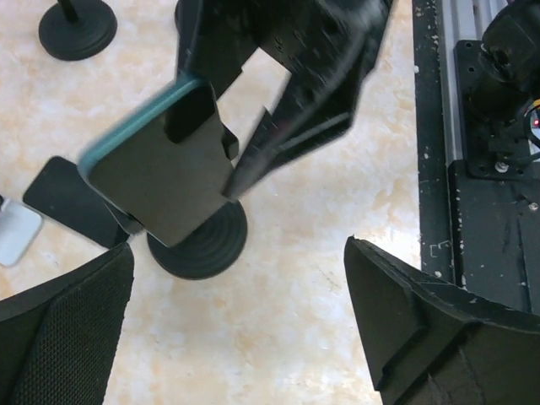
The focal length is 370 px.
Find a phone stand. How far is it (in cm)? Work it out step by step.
Location: (78, 29)
Endpoints: (39, 30), (116, 30)
Apparent span = 116 - 39 = 77 px
Real span ~ 11.2 cm
Depth = focal length * real span / apparent span = 370 * 11.2 / 77 = 53.8 cm
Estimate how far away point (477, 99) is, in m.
0.42
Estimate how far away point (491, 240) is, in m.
0.39
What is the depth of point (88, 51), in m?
0.51
